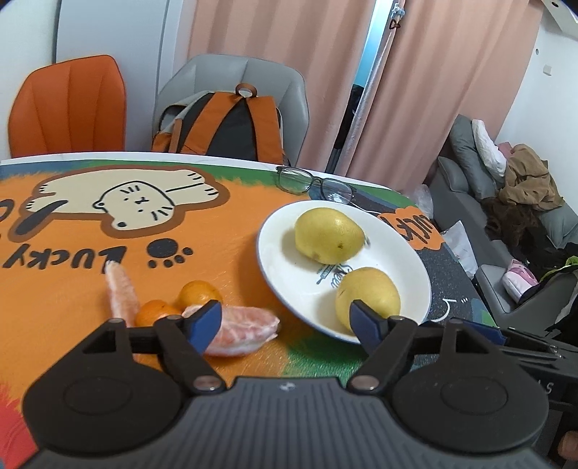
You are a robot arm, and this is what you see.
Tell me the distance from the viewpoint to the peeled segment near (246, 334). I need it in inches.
7.4
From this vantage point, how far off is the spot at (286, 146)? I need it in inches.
28.6
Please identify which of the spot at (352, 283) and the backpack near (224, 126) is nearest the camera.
spot at (352, 283)
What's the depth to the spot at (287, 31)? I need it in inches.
43.0
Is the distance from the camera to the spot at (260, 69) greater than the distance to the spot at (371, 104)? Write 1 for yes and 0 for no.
0
